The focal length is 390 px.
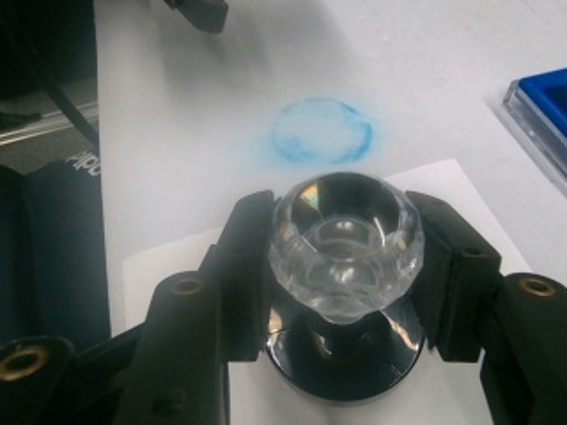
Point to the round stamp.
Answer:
(344, 243)

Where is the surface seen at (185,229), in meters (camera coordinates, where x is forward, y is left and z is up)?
(0.165, 0.041, -0.007)

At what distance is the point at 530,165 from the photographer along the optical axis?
0.166m

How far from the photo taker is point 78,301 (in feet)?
0.685

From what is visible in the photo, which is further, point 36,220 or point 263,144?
point 36,220

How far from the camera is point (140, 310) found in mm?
148

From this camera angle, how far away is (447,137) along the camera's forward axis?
7.04 inches

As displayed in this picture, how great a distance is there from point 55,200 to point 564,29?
1.062 ft

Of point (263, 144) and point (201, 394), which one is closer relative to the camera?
point (201, 394)

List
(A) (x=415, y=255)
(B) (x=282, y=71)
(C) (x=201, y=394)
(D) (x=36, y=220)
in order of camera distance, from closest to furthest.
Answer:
(C) (x=201, y=394), (A) (x=415, y=255), (B) (x=282, y=71), (D) (x=36, y=220)

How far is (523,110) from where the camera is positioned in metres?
0.175

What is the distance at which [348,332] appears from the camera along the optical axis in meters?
0.091

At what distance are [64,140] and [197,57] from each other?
110.1cm

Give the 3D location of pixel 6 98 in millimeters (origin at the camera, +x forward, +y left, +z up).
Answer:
(1227, 847, 351)

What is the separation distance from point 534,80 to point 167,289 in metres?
0.188

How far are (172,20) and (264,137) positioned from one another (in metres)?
0.124

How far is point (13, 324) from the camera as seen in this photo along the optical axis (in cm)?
19.7

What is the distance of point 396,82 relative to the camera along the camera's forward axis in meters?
0.202
